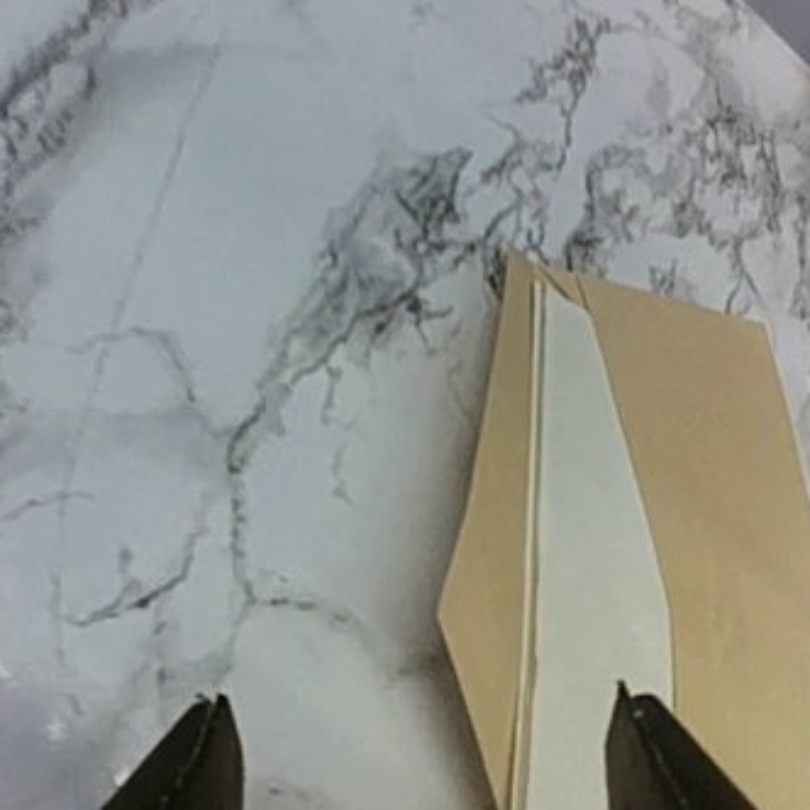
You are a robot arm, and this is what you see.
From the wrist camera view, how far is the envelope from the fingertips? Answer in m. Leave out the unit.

0.20

